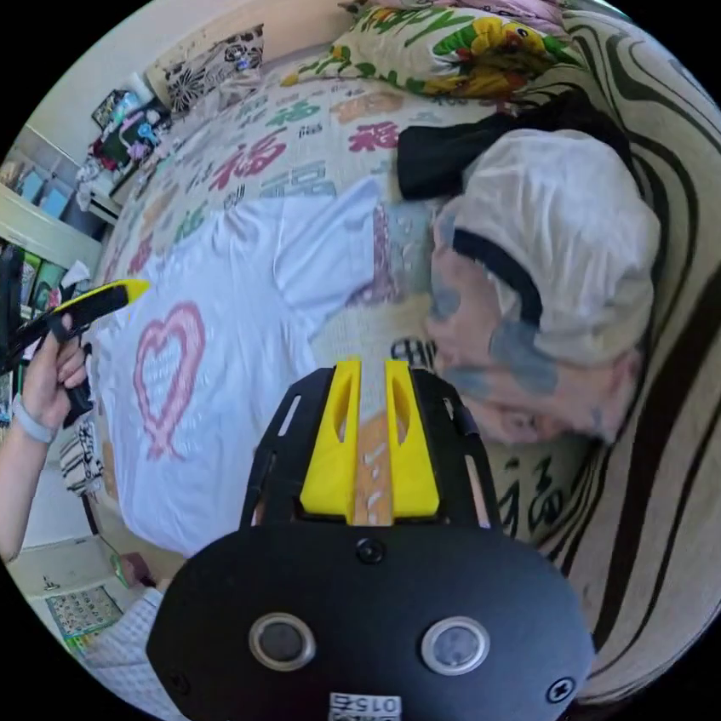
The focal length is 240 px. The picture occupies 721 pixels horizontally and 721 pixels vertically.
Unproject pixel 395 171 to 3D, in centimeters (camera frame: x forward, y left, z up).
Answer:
(33.1, -5.4, 32.0)

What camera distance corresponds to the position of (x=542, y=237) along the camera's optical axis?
11.6cm

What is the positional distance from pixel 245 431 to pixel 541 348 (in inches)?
13.57

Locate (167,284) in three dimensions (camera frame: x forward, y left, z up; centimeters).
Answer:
(40.0, 41.0, 16.1)

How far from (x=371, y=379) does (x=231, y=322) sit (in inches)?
9.12

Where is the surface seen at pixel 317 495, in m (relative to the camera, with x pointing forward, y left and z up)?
(0.061, 0.013, -0.038)

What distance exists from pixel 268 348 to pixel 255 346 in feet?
0.073

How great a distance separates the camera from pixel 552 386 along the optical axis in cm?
15.1

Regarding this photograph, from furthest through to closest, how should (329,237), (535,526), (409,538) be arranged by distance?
(329,237) → (535,526) → (409,538)

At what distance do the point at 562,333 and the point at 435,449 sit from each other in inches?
5.32

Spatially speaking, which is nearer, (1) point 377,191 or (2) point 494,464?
(2) point 494,464

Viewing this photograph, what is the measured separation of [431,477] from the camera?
0.064m

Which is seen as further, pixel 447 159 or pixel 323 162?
pixel 323 162

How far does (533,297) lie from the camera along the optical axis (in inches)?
5.38

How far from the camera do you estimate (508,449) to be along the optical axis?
8.98 inches

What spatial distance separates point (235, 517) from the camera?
0.282 meters

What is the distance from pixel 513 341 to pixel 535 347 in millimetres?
21

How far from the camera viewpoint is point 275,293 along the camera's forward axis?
1.066 ft

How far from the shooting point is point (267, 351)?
1.015ft

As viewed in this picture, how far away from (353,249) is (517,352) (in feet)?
0.816

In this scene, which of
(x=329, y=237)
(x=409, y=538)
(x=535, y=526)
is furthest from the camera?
(x=329, y=237)

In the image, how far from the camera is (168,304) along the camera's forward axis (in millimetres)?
385
